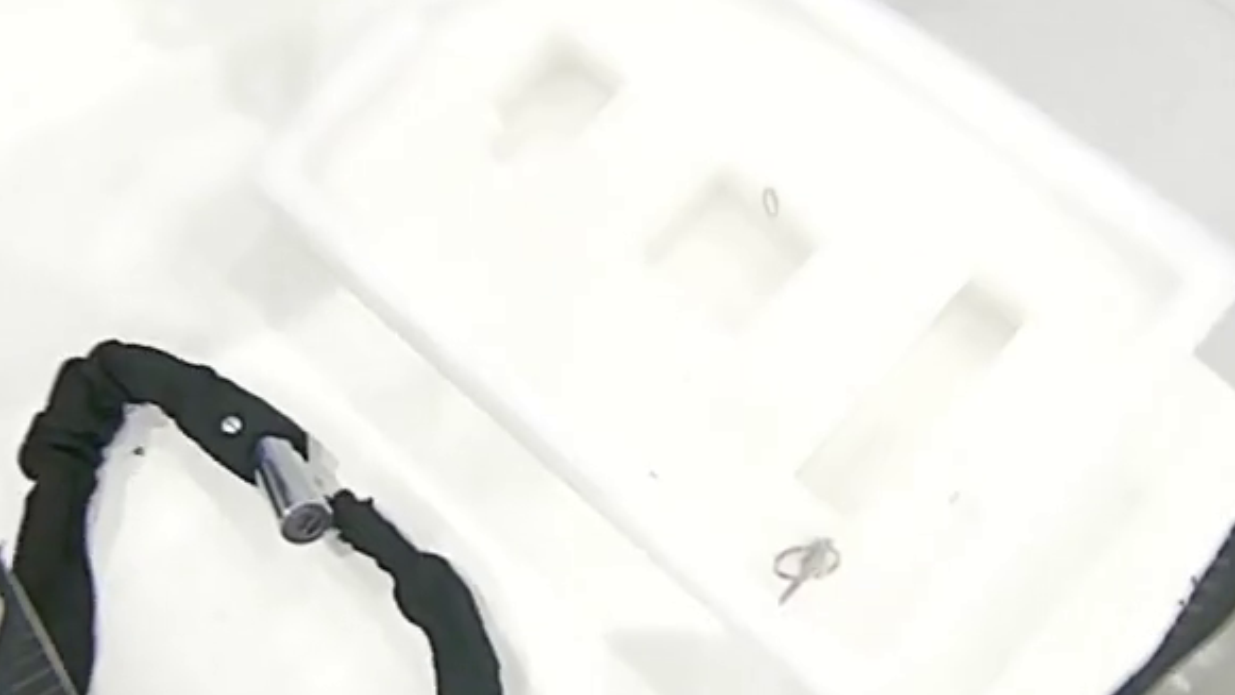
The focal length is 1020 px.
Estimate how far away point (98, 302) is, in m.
0.420
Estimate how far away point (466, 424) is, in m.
0.393
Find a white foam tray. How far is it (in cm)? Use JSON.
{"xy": [745, 249], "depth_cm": 36.1}
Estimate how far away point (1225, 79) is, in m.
1.027
